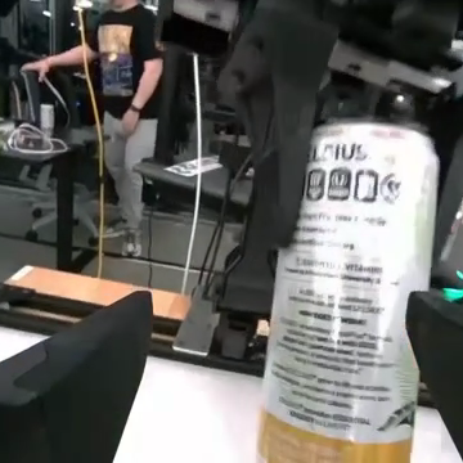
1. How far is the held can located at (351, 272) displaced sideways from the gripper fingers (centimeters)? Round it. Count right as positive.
3
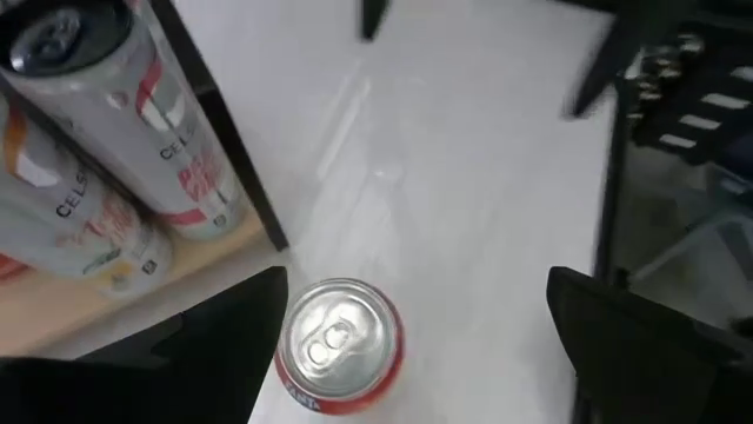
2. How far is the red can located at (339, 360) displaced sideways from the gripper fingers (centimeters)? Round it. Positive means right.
-3
